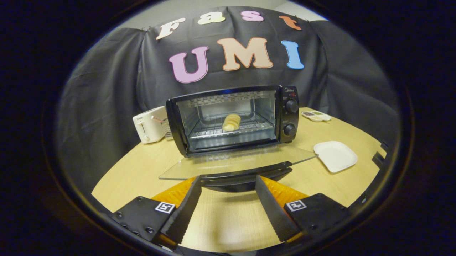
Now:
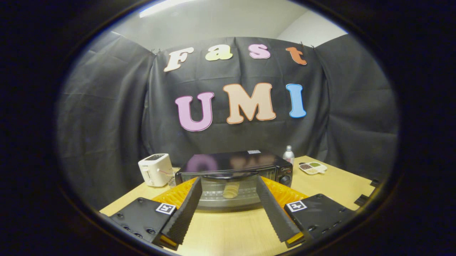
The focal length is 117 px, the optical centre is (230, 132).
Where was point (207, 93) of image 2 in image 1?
[202, 47]
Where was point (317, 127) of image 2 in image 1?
[316, 81]
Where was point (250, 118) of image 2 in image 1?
[246, 65]
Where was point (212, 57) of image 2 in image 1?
[204, 22]
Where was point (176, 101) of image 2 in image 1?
[170, 59]
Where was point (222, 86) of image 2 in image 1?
[216, 40]
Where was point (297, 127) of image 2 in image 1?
[296, 77]
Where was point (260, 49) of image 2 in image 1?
[252, 14]
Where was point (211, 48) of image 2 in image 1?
[203, 15]
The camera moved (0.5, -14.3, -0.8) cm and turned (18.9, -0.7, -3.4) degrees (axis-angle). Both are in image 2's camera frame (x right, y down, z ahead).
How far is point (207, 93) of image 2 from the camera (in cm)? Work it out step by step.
In image 1: (202, 47)
Lens distortion: too large to triangulate
Depth ≈ 77.7 cm
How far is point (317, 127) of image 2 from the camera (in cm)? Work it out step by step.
In image 1: (316, 81)
Lens distortion: too large to triangulate
Depth ≈ 79.3 cm
